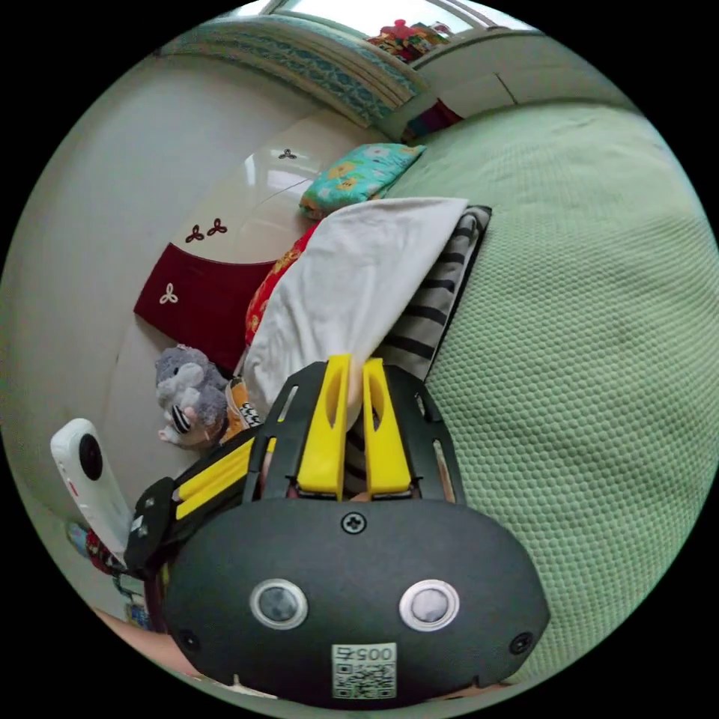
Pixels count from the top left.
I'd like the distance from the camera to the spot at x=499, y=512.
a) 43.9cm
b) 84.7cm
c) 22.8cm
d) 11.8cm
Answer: d) 11.8cm
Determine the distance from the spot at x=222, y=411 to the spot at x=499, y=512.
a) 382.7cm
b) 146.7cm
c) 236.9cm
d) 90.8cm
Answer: d) 90.8cm
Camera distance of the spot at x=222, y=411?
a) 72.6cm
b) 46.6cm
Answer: a) 72.6cm
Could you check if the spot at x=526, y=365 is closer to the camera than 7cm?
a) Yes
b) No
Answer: b) No
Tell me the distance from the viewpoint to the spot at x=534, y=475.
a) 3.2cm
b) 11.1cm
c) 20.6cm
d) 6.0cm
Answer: b) 11.1cm
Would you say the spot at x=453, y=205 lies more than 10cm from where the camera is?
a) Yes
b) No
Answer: a) Yes
